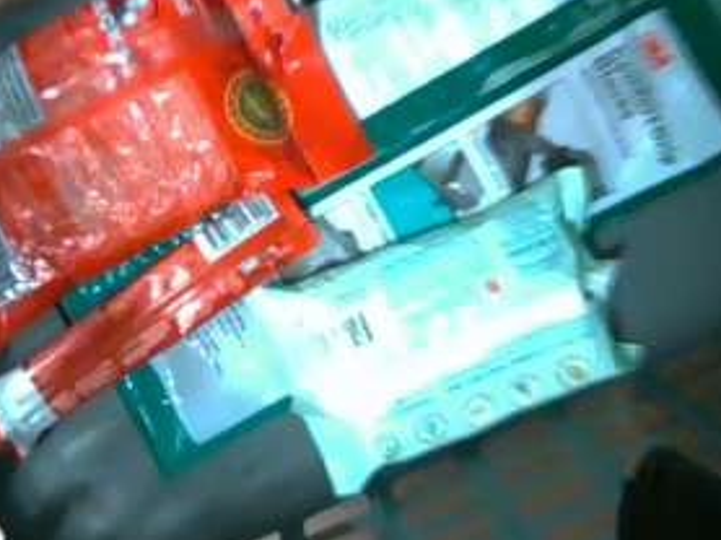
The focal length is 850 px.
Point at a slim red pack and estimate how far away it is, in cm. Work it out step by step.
Position in the image: (258, 234)
Opposite edges: (118, 294), (159, 351)
Size in the image = sqrt((159 - 118)^2 + (351 - 294)^2) = 70 px
Physical size: about 2.7 cm
Depth = focal length * physical size / size in the image = 850 * 2.7 / 70 = 32.8 cm
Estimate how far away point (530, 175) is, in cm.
32.5
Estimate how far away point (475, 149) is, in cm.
32.6
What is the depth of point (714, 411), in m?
0.270
